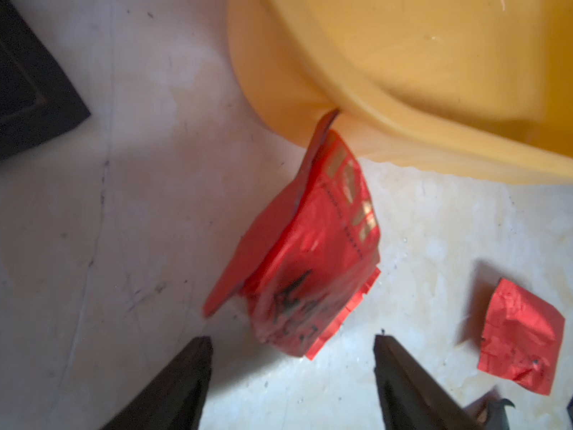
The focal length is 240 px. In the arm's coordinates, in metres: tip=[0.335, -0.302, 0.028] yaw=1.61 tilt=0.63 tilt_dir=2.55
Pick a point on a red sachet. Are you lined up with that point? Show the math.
Red sachet: at (525, 324)
Where the gripper would land, going straight down: (276, 331)
Offset right in the image ≈ 0.166 m
Offset up in the image ≈ -0.018 m (as if seen from straight overhead; perspective puts the point's pixel above the landing spot)
Image right, in the arm's axes = (cos(yaw), sin(yaw)) = (cos(1.61), sin(1.61)) = (-0.039, 0.999)
Image up, in the arm's axes = (-sin(yaw), cos(yaw)) = (-0.999, -0.039)
Move = offset right * image right + offset up * image up = 0.166 * (-0.039, 0.999) + (-0.018) * (-0.999, -0.039) = (0.012, 0.167) m
Target = tip + move = (0.335, -0.302) + (0.012, 0.167) = (0.347, -0.135) m
Distance to move = sqrt(0.012^2 + 0.167^2) = 0.167 m
Lined up (within 0.02 m)? 0.167 >= 0.02, so no
